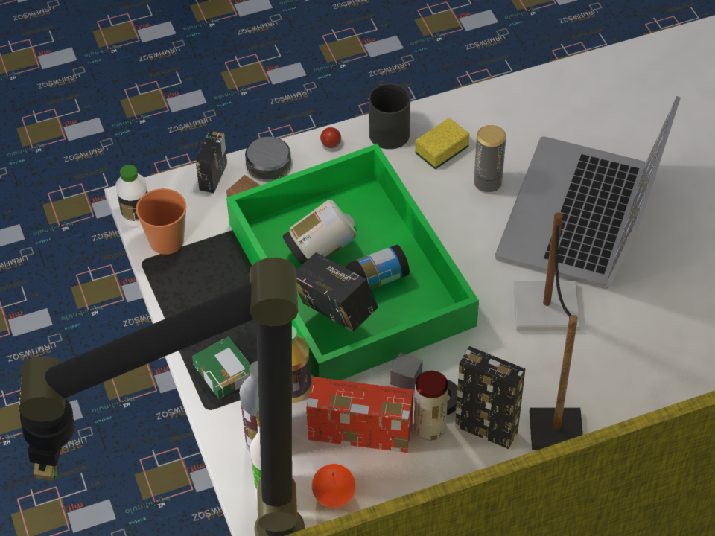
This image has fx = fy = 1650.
Q1. what is distance of the cup seen at (x=163, y=219) to the camera
Tell me briefly.
A1. 2.99 m, roughly.

Q2. Need depth of the jar seen at (x=320, y=233) from the camera. Tell me briefly.
A2. About 2.88 m.

Q3. the camera and the spot at (x=594, y=193) less than 7 m apart?
A3. Yes.

Q4. depth from camera for the box seen at (x=222, y=367)
Tell me briefly.
A4. It's about 2.78 m away.

